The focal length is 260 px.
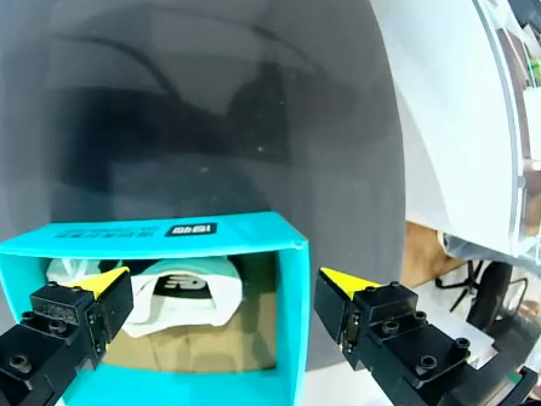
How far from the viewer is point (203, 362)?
1.248 feet

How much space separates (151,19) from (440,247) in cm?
180.8

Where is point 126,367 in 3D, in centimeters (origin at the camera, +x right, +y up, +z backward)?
(-25.0, -32.7, -35.8)

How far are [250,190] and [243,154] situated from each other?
0.168 ft

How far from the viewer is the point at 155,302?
0.29 m

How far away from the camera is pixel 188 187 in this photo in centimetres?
33.8

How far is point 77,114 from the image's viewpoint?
0.949 feet

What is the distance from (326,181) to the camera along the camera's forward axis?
37.3 centimetres

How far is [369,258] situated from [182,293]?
29.9 centimetres

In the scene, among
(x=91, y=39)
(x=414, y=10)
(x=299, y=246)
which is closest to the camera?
(x=299, y=246)

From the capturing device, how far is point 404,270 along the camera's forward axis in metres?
1.34

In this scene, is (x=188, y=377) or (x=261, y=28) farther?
(x=188, y=377)

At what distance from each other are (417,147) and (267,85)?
851 mm

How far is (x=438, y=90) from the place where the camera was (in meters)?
0.71

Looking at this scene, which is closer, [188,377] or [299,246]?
[299,246]

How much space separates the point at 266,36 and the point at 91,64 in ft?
0.91

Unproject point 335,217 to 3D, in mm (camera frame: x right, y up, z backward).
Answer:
(99, -23, -384)

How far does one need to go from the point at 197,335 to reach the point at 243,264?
149mm

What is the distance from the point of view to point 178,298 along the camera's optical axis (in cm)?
30.5

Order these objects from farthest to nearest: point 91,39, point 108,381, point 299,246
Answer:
point 108,381, point 91,39, point 299,246

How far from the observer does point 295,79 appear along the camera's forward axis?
1.126 feet

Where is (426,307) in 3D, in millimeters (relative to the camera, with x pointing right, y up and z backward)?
(980, -652, -1274)

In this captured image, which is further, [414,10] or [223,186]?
[414,10]
